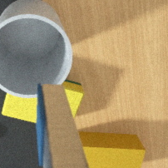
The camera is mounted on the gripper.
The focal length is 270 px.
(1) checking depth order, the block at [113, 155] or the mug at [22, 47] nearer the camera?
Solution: The mug, by the look of it.
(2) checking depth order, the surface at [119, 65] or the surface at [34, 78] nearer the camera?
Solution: The surface at [34, 78], by the look of it.
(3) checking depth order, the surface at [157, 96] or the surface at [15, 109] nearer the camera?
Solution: The surface at [15, 109], by the look of it.
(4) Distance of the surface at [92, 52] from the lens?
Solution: I'd estimate 33.3 centimetres.
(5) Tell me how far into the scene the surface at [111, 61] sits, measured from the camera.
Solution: The depth is 34.2 centimetres.
